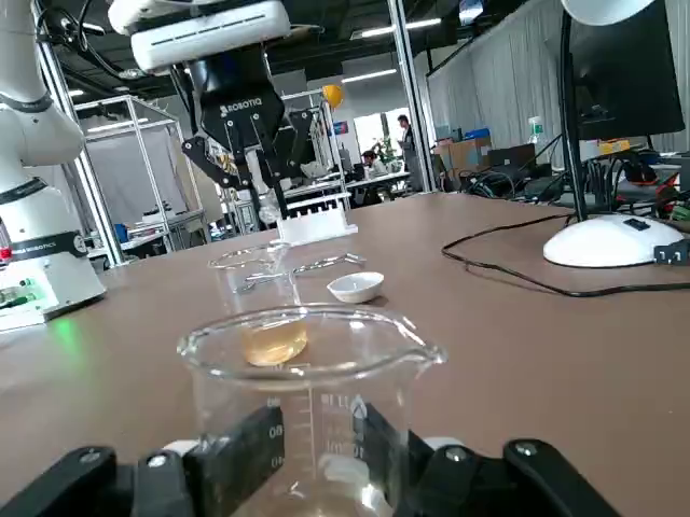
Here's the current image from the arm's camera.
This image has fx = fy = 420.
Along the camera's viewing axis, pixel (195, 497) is 10.7 centimetres out.
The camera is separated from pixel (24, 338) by 68.4 centimetres.
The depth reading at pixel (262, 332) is 35.3 centimetres.
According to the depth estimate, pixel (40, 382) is 46.0 centimetres from the camera.
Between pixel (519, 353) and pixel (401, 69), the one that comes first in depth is pixel (519, 353).
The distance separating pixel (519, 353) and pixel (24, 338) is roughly 76.2 centimetres.
